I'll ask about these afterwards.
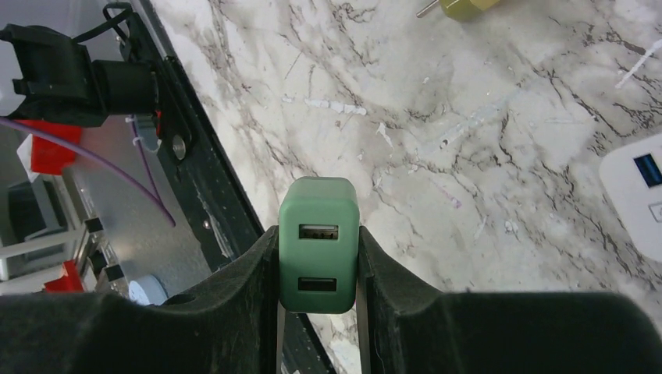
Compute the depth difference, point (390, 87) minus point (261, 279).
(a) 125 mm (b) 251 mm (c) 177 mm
a
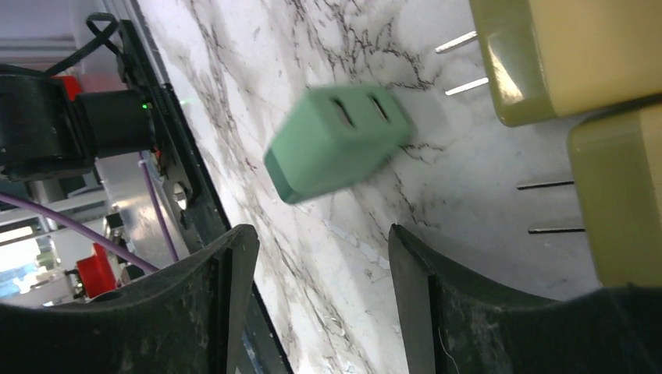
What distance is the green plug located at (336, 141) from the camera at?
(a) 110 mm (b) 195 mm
a
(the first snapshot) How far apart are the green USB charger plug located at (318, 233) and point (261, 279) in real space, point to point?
24 mm
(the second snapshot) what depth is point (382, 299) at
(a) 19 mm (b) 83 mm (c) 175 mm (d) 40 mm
c
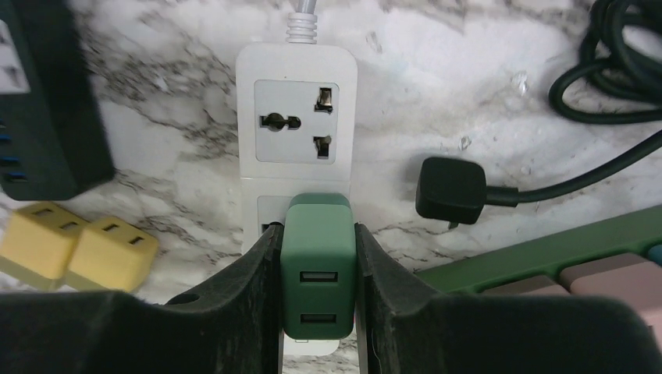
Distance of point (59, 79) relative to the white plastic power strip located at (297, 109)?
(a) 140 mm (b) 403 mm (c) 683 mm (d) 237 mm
a
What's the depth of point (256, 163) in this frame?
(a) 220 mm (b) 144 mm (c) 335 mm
b
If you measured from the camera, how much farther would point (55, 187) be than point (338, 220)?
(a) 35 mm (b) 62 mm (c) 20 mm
b
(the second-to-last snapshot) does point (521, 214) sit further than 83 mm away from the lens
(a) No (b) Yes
b
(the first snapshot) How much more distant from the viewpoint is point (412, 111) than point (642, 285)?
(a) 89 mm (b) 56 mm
b
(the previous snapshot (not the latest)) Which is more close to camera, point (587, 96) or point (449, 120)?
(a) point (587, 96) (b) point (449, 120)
a
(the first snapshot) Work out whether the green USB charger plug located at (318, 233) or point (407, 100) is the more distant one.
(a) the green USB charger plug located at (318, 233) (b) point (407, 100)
b
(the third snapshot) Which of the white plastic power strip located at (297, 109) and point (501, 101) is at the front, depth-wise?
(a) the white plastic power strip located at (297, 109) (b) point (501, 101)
a
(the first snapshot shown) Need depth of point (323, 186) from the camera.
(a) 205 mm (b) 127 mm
b
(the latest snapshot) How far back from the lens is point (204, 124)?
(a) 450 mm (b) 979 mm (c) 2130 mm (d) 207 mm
d
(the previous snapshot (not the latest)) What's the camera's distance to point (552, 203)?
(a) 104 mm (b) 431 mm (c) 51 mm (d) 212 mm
a
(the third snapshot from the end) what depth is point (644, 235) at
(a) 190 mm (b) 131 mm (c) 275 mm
b
